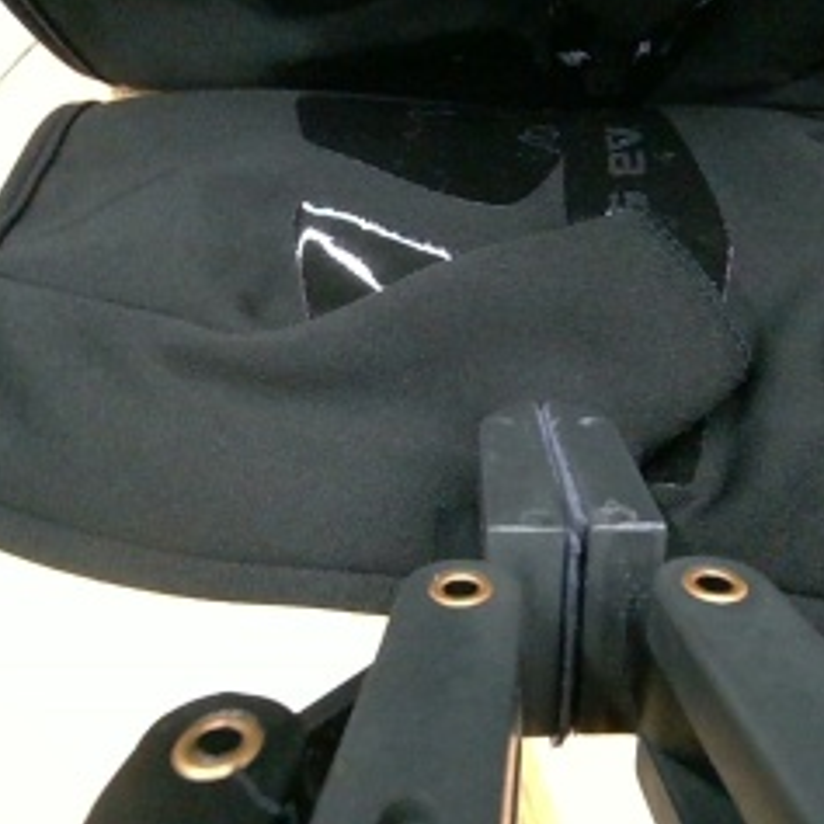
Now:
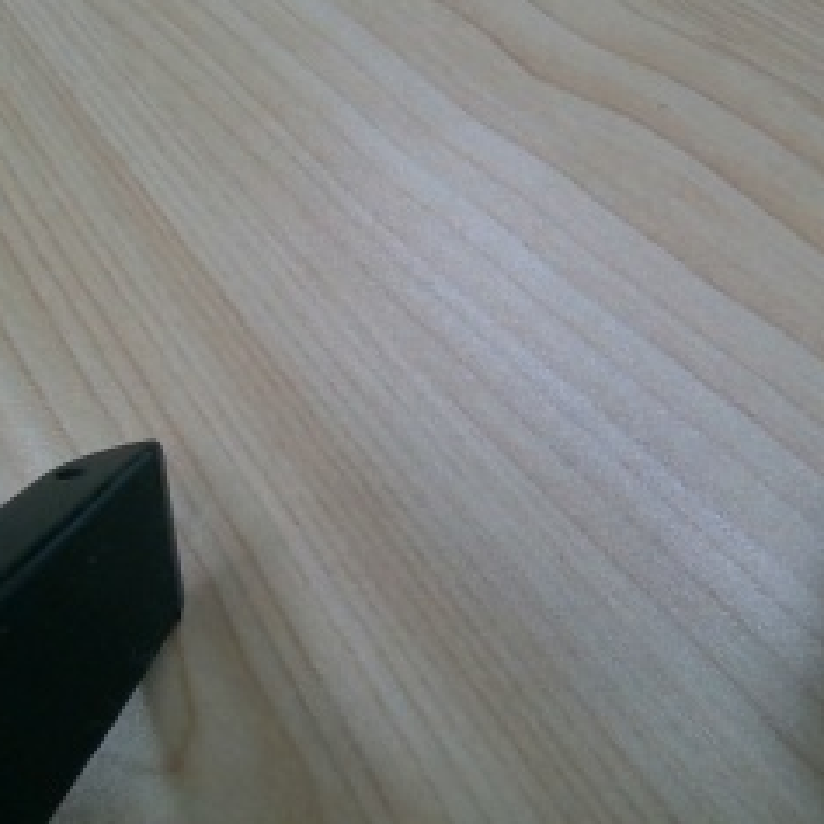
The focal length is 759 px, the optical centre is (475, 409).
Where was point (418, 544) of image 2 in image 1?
out of view
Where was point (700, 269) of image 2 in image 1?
out of view
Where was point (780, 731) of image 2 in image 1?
out of view
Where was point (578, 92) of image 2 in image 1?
out of view
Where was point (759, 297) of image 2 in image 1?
out of view
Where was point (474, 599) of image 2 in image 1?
out of view
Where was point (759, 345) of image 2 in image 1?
out of view
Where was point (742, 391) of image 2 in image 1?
out of view
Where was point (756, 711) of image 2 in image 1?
out of view
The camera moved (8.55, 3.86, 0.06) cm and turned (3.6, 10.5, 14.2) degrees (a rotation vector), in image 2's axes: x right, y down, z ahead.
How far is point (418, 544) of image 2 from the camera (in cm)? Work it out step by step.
In image 1: out of view, so can't triangulate
Depth ≈ 9.9 cm
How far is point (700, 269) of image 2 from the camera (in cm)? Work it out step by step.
In image 1: out of view, so can't triangulate
Depth ≈ 11.9 cm
